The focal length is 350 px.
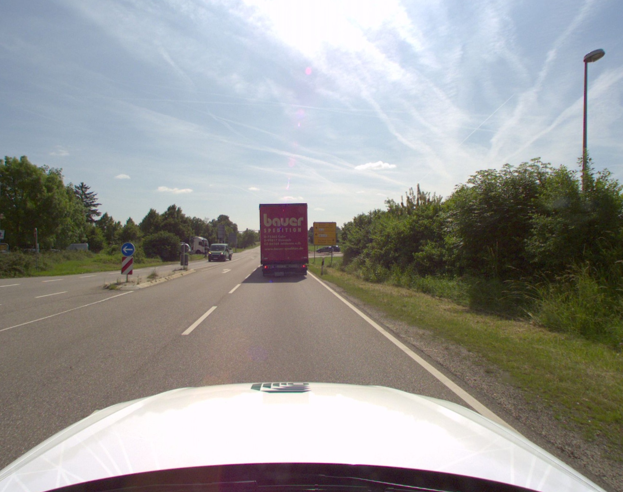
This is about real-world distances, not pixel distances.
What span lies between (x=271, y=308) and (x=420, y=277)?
8488 millimetres

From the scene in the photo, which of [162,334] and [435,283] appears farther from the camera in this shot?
[435,283]

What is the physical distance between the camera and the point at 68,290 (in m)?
12.8

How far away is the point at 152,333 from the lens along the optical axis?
6.21m

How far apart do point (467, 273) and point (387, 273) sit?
8.00 meters

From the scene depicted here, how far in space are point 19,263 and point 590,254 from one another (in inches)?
1030

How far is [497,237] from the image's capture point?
10215 mm

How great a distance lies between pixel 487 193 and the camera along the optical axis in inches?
428

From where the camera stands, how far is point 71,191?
34.4 m

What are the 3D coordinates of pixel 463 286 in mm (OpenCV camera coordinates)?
(4251, 1134, 10599)

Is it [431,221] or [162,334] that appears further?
[431,221]

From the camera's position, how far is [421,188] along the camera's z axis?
2981cm

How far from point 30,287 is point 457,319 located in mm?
16043

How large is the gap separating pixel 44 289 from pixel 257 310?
33.9ft

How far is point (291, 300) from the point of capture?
10546mm

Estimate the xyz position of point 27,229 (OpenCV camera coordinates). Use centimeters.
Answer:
(-2118, -121, 2427)

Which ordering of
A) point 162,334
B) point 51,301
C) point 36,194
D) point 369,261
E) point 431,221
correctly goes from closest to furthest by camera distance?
1. point 162,334
2. point 51,301
3. point 431,221
4. point 369,261
5. point 36,194

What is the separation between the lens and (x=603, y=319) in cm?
667

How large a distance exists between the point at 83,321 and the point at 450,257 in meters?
11.4

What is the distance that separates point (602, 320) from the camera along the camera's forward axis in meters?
6.41

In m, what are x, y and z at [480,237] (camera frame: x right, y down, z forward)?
(4.66, -0.24, 10.49)

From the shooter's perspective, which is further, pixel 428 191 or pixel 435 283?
pixel 428 191

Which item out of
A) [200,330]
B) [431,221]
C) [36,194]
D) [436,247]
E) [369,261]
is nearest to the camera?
[200,330]
